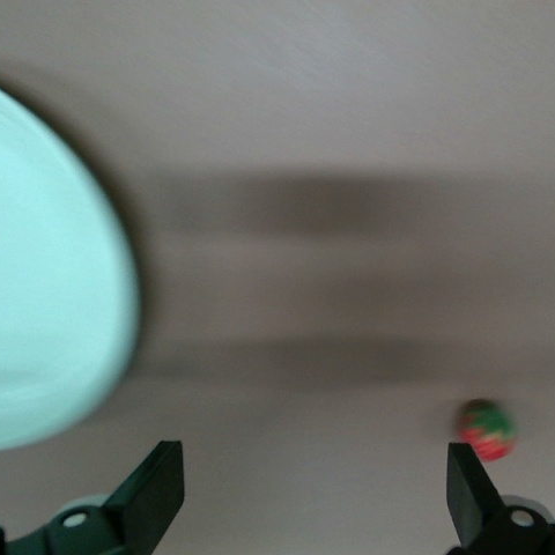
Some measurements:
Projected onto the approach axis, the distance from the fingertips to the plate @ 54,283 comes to 3 in.
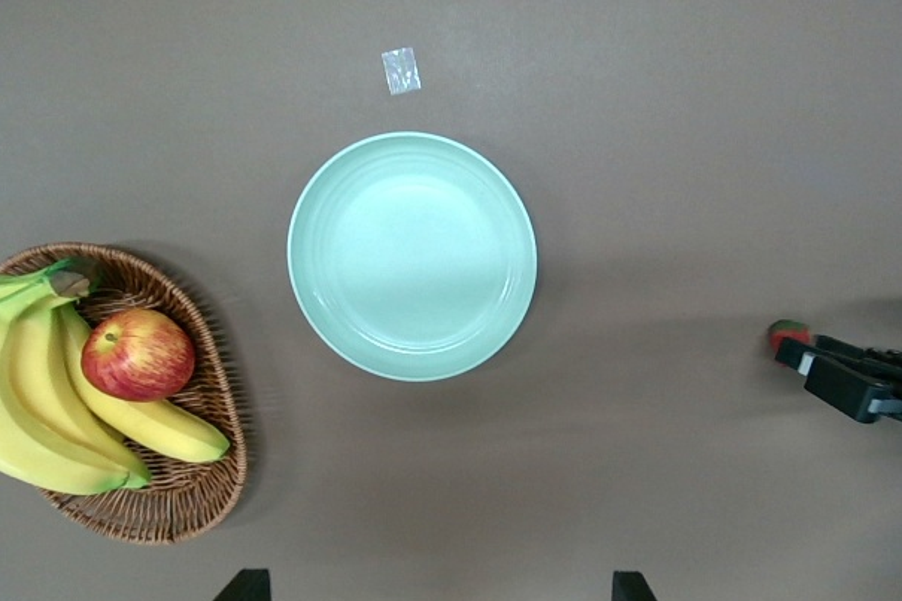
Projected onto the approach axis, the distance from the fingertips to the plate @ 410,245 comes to 13 in.
